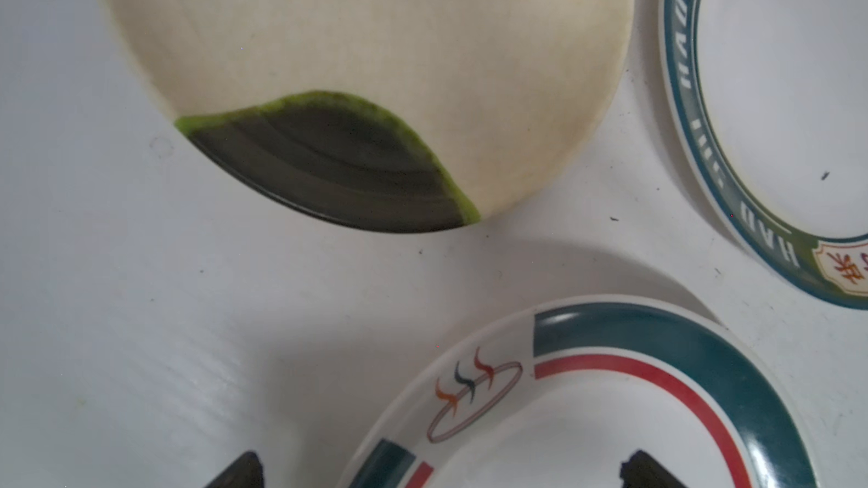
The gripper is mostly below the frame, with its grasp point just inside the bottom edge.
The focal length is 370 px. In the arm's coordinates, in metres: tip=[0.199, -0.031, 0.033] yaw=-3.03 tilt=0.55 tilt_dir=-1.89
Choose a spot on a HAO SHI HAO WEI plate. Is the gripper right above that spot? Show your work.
HAO SHI HAO WEI plate: at (823, 80)
Where the gripper would land: (428, 441)
Gap right in the image ~ 0.167 m
Gap up in the image ~ 0.120 m
Image right, in the arm's axes = (cos(yaw), sin(yaw)) = (cos(-3.03), sin(-3.03)) = (-0.994, -0.111)
Image up, in the arm's axes = (-sin(yaw), cos(yaw)) = (0.111, -0.994)
Move = gap right * image right + gap up * image up = 0.167 * (-0.994, -0.111) + 0.120 * (0.111, -0.994) = (-0.153, -0.138) m
New position = tip + move = (0.199, -0.031) + (-0.153, -0.138) = (0.046, -0.169) m
Length of the move = sqrt((-0.153)**2 + (-0.138)**2) = 0.206 m
Lined up (within 0.02 m)? 0.206 >= 0.02, so no
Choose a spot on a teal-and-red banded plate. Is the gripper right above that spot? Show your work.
Teal-and-red banded plate: at (562, 485)
Where the gripper would land: (428, 441)
Gap right in the image ~ 0.050 m
Gap up in the image ~ -0.024 m
Image right, in the arm's axes = (cos(yaw), sin(yaw)) = (cos(-3.03), sin(-3.03)) = (-0.994, -0.111)
Image up, in the arm's axes = (-sin(yaw), cos(yaw)) = (0.111, -0.994)
Move = gap right * image right + gap up * image up = 0.050 * (-0.994, -0.111) + (-0.024) * (0.111, -0.994) = (-0.052, 0.018) m
New position = tip + move = (0.199, -0.031) + (-0.052, 0.018) = (0.147, -0.013) m
Length of the move = sqrt((-0.052)**2 + 0.018**2) = 0.055 m
Lined up (within 0.02 m)? 0.055 >= 0.02, so no
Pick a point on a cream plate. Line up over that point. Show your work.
Cream plate: at (372, 24)
Where the gripper would land: (428, 441)
Gap right in the image ~ -0.016 m
Gap up in the image ~ 0.120 m
Image right, in the arm's axes = (cos(yaw), sin(yaw)) = (cos(-3.03), sin(-3.03)) = (-0.994, -0.111)
Image up, in the arm's axes = (-sin(yaw), cos(yaw)) = (0.111, -0.994)
Move = gap right * image right + gap up * image up = -0.016 * (-0.994, -0.111) + 0.120 * (0.111, -0.994) = (0.029, -0.118) m
New position = tip + move = (0.199, -0.031) + (0.029, -0.118) = (0.228, -0.149) m
Length of the move = sqrt(0.029**2 + (-0.118)**2) = 0.122 m
Already lined up (within 0.02 m)? 0.122 >= 0.02, so no
